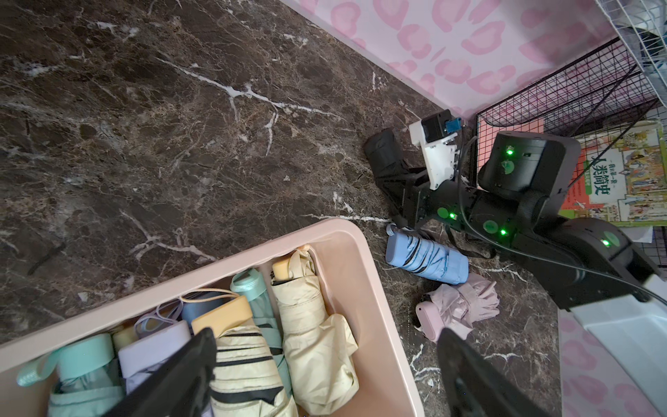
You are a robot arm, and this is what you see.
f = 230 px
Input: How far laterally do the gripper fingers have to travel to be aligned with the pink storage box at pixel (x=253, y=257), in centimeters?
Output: left 5.7
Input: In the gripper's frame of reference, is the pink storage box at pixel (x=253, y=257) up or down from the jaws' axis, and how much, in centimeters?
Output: down 2.7
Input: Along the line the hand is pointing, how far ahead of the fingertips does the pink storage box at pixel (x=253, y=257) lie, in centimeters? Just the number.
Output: 8.5
